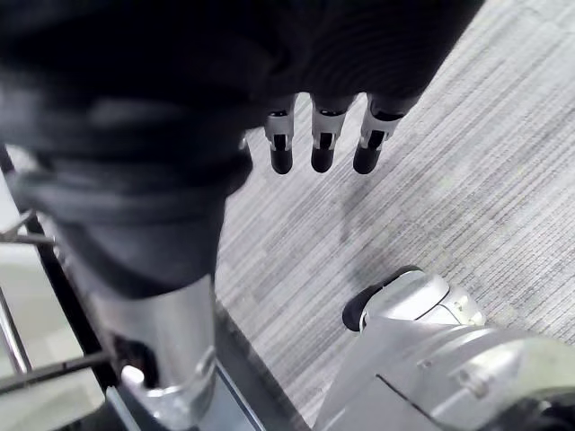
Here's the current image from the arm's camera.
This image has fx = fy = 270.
Query: How much further from the camera does the point at (117, 390) appear to be than the point at (78, 96) in meters?
Result: Approx. 0.511 m.
Query: How far does the point at (343, 65) lie from the point of view of this shot in meters?
Result: Approx. 0.067 m.
Query: What depth would a depth sensor at the camera report for the point at (359, 408) in meters?
Result: Approx. 0.173 m.
Query: I need to know: is the point at (342, 76) nearer the camera than the point at (377, 336) is? Write 1 for yes and 0 for no.
Result: 1
Query: Is the point at (555, 392) less than 0.3 m from the camera? Write 1 for yes and 0 for no.
Result: 1
Query: what's the real distance the point at (117, 390) to the point at (78, 96)
Give it in meters.
Result: Approx. 0.694 m.
Query: Find the real distance, not the image one, between the point at (343, 65) and the point at (342, 76). Give it in meters.
Result: Approx. 0.005 m.
